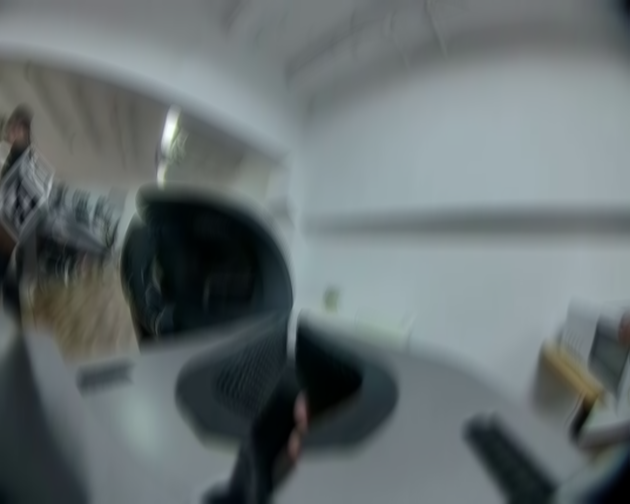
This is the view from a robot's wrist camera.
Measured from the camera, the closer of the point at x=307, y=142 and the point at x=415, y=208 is the point at x=415, y=208.
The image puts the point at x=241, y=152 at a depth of 10.7 feet.
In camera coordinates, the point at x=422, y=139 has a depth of 3.5 feet.
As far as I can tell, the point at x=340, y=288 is 5.2 feet from the camera.
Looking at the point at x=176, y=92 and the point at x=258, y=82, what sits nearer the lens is the point at x=176, y=92.
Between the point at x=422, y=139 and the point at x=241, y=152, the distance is 11.5 feet.
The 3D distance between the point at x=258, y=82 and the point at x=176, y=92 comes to 3.0 feet.
